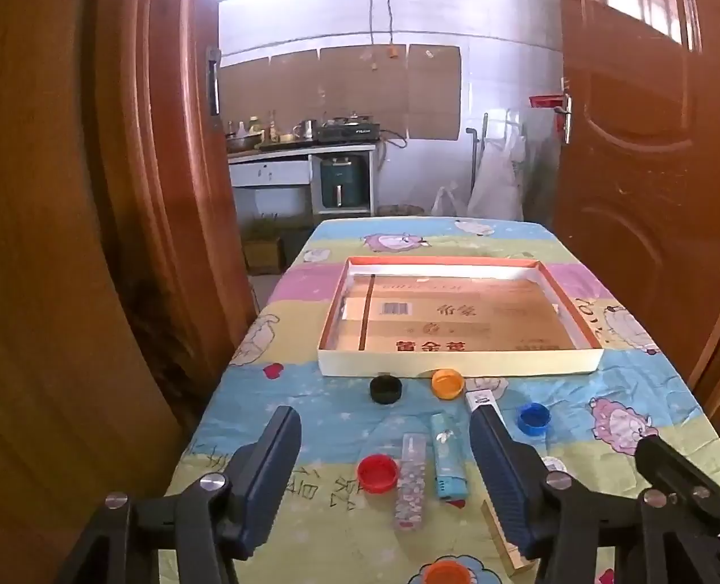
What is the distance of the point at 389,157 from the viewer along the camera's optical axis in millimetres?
2120

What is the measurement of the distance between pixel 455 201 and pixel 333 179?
0.736m

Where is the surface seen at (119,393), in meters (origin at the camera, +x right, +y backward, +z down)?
(-0.190, -0.217, 0.074)

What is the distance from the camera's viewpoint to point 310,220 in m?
2.176

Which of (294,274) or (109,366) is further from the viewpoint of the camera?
(294,274)

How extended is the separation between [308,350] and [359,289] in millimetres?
142

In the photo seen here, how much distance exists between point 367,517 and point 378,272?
0.375 meters

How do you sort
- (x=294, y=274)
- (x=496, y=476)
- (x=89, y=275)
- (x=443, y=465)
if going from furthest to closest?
(x=294, y=274) > (x=443, y=465) > (x=89, y=275) > (x=496, y=476)

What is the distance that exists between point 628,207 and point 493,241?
435 mm

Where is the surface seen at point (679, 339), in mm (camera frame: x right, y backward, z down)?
(673, -505, 83)

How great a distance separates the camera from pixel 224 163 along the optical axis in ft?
1.200

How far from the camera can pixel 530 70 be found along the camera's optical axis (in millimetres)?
1769

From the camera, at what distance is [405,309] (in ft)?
1.443

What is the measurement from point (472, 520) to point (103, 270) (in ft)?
1.068

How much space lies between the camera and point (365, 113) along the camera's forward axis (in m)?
2.062

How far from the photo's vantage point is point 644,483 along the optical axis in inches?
7.30

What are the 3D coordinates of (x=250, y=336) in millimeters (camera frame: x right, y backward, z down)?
(-135, -413, 52)

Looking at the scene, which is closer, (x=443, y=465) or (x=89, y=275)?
(x=89, y=275)

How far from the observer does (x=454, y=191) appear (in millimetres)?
1632

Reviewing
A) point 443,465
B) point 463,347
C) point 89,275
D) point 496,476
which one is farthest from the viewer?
point 463,347

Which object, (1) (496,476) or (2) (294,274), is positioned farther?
(2) (294,274)

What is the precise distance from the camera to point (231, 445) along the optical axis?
0.269m

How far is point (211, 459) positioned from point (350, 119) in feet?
6.030
